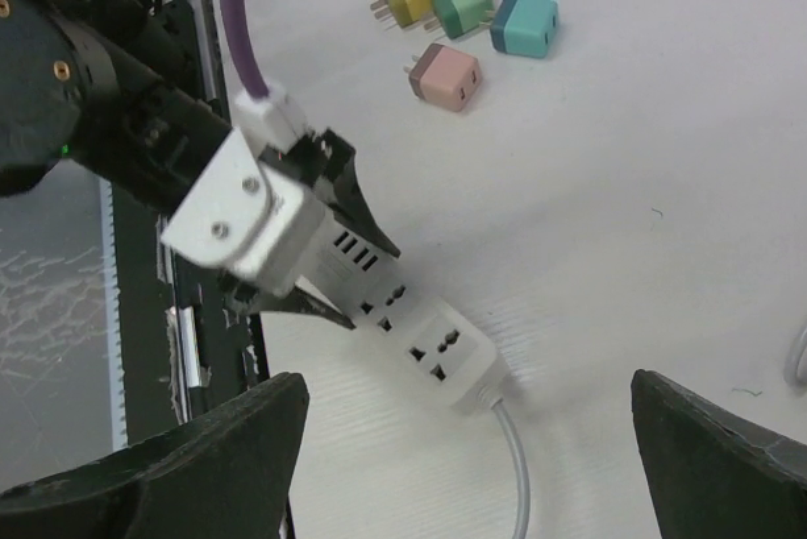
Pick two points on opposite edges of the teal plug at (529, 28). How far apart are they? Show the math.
True size ≈ 5.3 cm
Opposite edges: (491, 28), (557, 28)
Apparent size = 557 − 491 = 66 px
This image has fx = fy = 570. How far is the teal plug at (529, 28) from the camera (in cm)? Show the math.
Depth = focal length × true size / apparent size = 570 × 5.3 / 66 = 45.8 cm
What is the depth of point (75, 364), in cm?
46.4
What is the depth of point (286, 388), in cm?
13.4
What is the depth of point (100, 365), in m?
0.458
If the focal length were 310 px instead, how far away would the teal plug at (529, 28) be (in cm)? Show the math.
Depth = focal length × true size / apparent size = 310 × 5.3 / 66 = 24.9 cm
